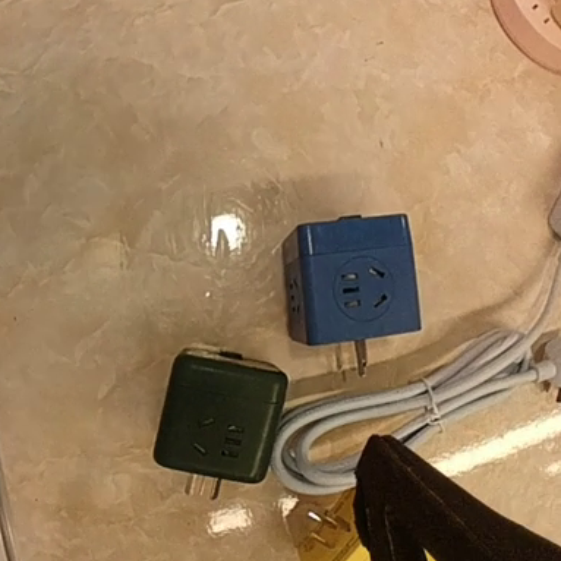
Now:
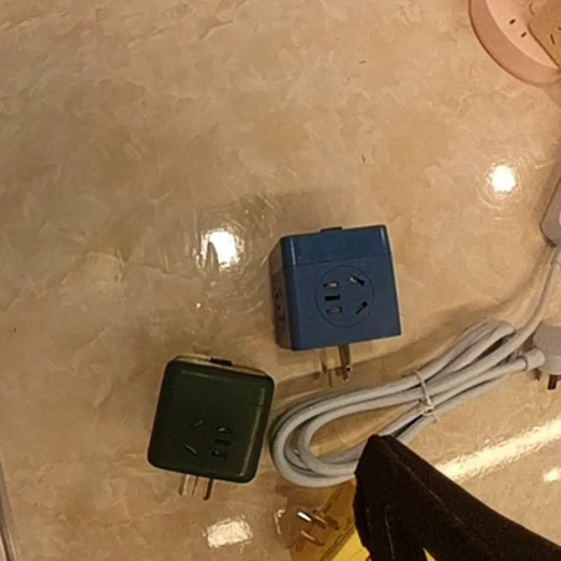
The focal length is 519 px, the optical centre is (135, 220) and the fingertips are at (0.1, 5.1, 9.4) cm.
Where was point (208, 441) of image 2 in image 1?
[218, 440]
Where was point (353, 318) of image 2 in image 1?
[372, 312]
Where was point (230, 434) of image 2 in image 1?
[241, 433]
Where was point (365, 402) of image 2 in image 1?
[370, 408]
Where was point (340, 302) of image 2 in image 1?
[359, 295]
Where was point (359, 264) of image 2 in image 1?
[379, 255]
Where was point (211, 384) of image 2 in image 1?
[221, 380]
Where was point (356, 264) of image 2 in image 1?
[376, 255]
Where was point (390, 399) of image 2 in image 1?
[396, 406]
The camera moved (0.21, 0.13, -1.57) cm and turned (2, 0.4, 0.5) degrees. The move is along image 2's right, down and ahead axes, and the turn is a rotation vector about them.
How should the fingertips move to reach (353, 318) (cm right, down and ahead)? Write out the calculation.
Same point in image 1: (372, 312)
Lens distortion: too large to triangulate
Depth ≈ 23.9 cm
Right of the camera ≈ 10.9 cm
Down from the camera ≈ 4.9 cm
Offset = (right, down, depth) − fingertips = (10.9, 4.9, 23.9) − (0.1, 5.1, 9.4) = (10.8, -0.2, 14.5) cm
Would closing now pinch that exact spot? no
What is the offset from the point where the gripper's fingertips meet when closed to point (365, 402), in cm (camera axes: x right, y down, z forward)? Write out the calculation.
Same point in image 1: (370, 408)
Lens distortion: too large to triangulate
Depth ≈ 26.1 cm
Right of the camera ≈ 13.0 cm
Down from the camera ≈ 10.2 cm
Offset = (right, down, depth) − fingertips = (13.0, 10.2, 26.1) − (0.1, 5.1, 9.4) = (12.9, 5.1, 16.7) cm
Would closing now pinch that exact spot? no
